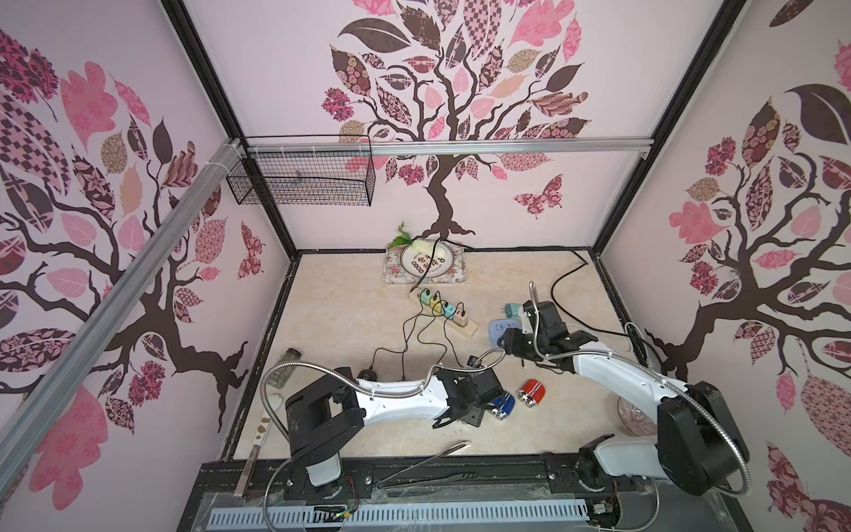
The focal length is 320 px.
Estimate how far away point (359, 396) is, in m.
0.461
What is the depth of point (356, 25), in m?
0.728
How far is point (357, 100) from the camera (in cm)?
85.8
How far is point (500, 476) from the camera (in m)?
0.764
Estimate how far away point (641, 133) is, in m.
0.951
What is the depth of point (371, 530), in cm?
69.8
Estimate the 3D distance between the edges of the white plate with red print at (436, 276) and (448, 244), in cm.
13.8
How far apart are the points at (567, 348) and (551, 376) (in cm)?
33.8
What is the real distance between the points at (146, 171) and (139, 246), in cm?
15.1
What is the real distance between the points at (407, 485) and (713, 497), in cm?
69.5
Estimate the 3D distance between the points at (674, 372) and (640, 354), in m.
0.109
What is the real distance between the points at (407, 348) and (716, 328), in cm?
78.9
